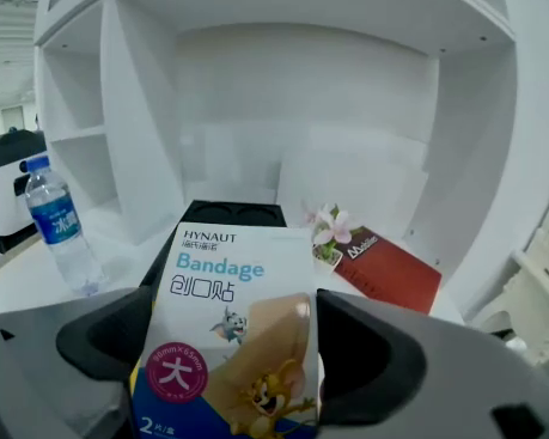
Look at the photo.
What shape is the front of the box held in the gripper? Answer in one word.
Rectangular
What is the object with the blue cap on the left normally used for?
It is normally used for holding drinking water.
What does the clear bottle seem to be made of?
It seems to be made of transparent plastic.
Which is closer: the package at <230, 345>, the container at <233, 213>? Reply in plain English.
The nearer one is the package.
